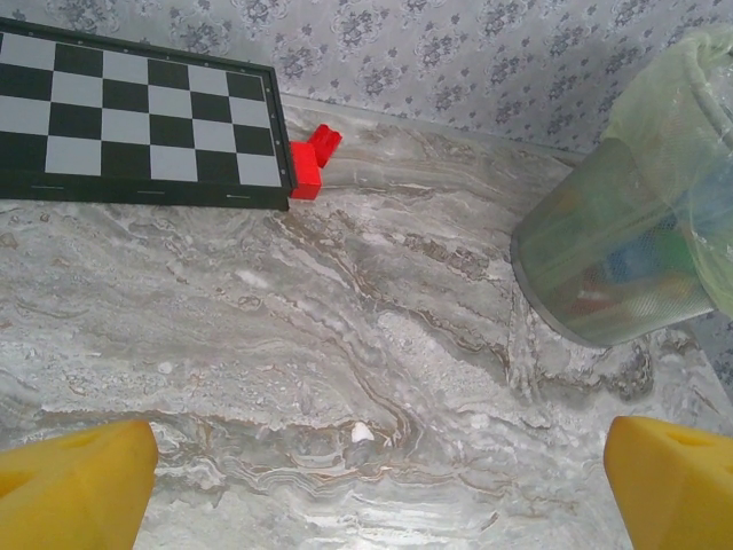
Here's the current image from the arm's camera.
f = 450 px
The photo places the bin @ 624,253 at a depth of 18.0 inches.
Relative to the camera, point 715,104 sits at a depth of 14.0 inches.
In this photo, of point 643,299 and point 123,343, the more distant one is point 643,299.
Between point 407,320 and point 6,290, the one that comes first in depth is point 6,290.
